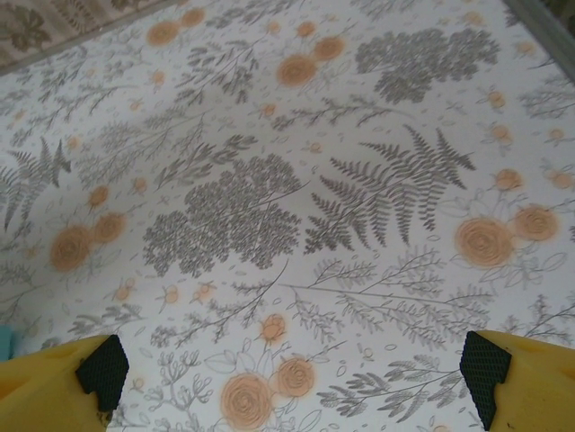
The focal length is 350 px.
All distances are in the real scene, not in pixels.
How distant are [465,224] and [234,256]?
19.0 centimetres

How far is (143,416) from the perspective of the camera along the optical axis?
0.269m

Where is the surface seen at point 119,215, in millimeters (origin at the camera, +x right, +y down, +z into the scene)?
(-164, 0, 337)

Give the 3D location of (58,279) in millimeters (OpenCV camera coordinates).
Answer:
(-216, 59, 324)

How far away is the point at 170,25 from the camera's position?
418 mm

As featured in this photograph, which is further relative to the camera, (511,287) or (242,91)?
(242,91)

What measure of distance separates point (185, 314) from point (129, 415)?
3.36 inches

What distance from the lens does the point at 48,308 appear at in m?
0.316

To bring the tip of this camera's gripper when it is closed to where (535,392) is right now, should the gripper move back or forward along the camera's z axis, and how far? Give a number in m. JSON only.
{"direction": "back", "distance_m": 0.025}

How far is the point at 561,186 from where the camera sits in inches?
10.72

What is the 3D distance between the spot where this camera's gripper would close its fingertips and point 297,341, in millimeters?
185

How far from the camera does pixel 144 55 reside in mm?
408

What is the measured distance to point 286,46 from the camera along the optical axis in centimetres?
37.3

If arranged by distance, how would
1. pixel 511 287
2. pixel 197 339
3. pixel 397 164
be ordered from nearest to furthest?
1. pixel 511 287
2. pixel 197 339
3. pixel 397 164

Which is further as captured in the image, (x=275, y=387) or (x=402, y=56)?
(x=402, y=56)

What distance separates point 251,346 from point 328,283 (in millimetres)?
78

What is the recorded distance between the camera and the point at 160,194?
33.6 centimetres

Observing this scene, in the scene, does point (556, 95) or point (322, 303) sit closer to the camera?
point (322, 303)

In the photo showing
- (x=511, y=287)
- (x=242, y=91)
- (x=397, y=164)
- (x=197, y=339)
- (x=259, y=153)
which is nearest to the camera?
(x=511, y=287)

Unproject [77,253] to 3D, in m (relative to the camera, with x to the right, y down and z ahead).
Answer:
(-0.202, 0.036, 0.330)

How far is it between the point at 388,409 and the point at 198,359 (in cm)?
14.7

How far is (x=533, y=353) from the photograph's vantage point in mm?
76

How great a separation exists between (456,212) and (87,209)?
342 mm

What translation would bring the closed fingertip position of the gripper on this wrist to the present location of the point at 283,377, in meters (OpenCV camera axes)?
(-0.006, 0.085, 0.168)

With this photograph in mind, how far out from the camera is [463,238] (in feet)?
0.894

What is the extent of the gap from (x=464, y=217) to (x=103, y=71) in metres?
0.420

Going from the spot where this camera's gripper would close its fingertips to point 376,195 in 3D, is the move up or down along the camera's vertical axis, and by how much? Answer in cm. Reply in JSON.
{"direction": "up", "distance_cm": 5.2}
